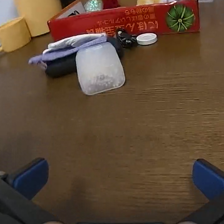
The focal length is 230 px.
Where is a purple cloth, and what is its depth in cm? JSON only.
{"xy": [68, 52], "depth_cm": 37.8}
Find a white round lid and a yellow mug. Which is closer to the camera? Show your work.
White round lid: at (146, 39), depth ≈ 43.3 cm
Yellow mug: at (9, 35), depth ≈ 57.9 cm
Compare the depths: 43.3 < 57.9
Closer: white round lid
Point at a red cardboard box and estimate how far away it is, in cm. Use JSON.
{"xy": [129, 21], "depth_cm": 45.0}
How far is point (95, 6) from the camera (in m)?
0.60
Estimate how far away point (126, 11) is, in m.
0.44
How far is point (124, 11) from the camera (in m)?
0.44
